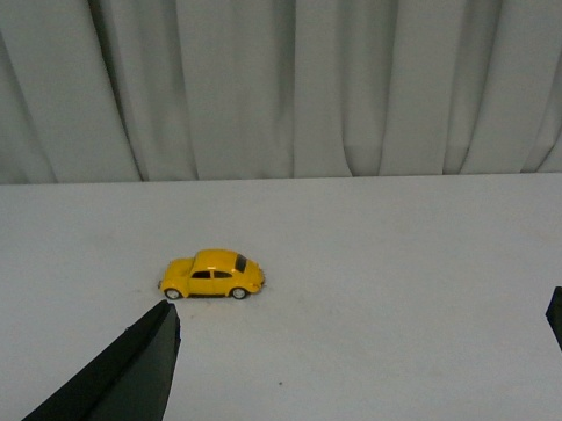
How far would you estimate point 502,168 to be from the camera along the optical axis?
653 mm

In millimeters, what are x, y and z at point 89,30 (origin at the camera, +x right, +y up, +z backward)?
(-226, 214, -554)

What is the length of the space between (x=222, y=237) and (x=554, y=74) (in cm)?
47.3

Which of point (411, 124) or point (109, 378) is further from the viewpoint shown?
point (411, 124)

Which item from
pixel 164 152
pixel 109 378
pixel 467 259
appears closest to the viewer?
pixel 109 378

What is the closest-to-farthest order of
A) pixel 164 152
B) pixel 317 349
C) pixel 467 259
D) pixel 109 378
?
pixel 109 378, pixel 317 349, pixel 467 259, pixel 164 152

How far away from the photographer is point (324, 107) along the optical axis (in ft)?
1.960

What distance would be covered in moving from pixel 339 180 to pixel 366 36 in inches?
7.94

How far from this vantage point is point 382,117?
2.049ft

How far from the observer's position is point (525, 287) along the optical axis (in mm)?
483

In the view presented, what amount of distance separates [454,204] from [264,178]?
26.8 centimetres

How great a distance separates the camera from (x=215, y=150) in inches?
25.30

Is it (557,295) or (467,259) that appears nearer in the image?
(557,295)

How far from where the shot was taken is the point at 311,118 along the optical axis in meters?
0.608

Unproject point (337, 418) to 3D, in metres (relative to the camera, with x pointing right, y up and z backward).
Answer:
(0.045, -0.164, -0.365)

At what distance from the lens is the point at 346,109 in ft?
2.017

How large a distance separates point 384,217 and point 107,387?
0.541m

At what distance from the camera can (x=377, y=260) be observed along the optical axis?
530 mm

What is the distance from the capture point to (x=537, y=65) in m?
0.557

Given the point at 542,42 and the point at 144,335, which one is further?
the point at 542,42

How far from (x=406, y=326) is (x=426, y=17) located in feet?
1.159

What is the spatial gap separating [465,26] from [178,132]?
0.389 metres

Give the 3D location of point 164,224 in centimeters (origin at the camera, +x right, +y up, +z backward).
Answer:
(-14.7, -1.7, -59.5)
